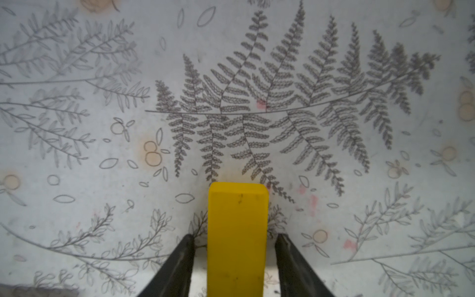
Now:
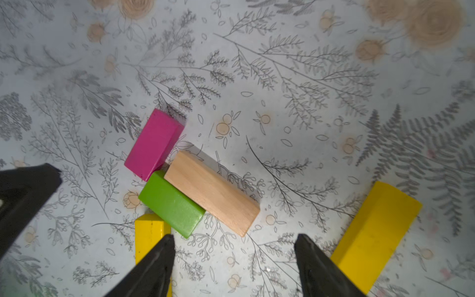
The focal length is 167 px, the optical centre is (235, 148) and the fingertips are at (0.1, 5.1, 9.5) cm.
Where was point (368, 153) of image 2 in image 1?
[183, 149]
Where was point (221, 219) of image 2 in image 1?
out of view
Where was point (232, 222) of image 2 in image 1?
out of view
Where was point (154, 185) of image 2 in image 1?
out of view
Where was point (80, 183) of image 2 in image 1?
out of view
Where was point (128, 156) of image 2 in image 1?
out of view
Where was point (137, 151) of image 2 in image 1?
out of view
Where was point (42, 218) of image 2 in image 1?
out of view
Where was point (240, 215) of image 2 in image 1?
out of view
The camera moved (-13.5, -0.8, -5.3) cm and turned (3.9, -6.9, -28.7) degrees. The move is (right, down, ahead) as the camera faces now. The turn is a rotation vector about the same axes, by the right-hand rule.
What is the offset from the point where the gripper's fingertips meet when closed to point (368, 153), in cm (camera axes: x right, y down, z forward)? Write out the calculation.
In image 1: (183, 149)
Lens distortion: small
Corrected for the turn = (183, 149) rotated by (-3.9, 6.9, 28.7) degrees = (207, 140)
Parallax in x = 207 - 368 = -161 px
Pixels from centre = 207 - 235 = -28 px
Depth = (focal length * move right - pixels from centre * move ahead) / parallax = (167 * (-13.5) - (-28) * (-5.3)) / (-161) = (-2254.5 - 148.4) / (-161) = -2402.9 / (-161) = 14.9 cm
Right of the camera = (x - centre x) * depth / focal length = (368 - 235) * 14.9 / 167 = 11.9 cm
Down from the camera = (y - centre y) * depth / focal length = (153 - 148) * 14.9 / 167 = 0.4 cm
Offset = (right, down, depth) - fingertips = (11.9, 0.4, 14.9) - (0.1, 5.1, 9.5) = (11.8, -4.7, 5.4) cm
Is that point where the fingertips would close? no
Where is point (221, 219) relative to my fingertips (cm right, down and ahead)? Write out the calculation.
In image 1: out of view, so can't triangulate
Depth: about 15.1 cm
Right of the camera: about -1.2 cm
Down from the camera: about 6.0 cm
Offset = (right, down, depth) - fingertips = (-1.2, 6.0, 15.1) - (0.1, 5.1, 9.5) = (-1.3, 0.9, 5.6) cm
Is that point where the fingertips would close? no
